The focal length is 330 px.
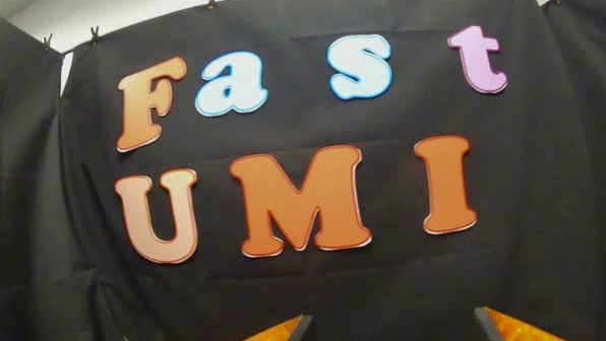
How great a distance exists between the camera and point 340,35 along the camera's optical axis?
1044 millimetres

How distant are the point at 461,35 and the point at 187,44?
100.3 centimetres

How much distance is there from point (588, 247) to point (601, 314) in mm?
326

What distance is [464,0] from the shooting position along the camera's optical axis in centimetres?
103.4

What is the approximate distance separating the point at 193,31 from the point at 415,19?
32.61 inches

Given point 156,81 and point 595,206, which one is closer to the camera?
point 595,206

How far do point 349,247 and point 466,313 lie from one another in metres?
0.44

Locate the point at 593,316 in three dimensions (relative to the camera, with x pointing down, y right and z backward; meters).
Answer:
(0.623, 1.011, -0.749)

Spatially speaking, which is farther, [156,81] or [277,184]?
[156,81]

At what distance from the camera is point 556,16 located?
3.106 ft

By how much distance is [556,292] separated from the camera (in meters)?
0.80

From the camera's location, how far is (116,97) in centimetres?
113.9

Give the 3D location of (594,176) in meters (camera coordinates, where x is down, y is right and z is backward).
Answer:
(0.010, 0.997, -0.834)

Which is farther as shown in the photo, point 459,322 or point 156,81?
point 156,81

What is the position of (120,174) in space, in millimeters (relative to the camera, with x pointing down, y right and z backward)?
(5, -682, -1096)

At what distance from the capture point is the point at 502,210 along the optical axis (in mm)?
883

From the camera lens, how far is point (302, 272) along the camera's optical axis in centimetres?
93.6

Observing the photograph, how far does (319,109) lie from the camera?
999 millimetres

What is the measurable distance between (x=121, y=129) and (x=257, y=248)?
0.72 meters

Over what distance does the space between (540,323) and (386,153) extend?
33.73 inches

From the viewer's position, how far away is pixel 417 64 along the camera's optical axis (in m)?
0.99
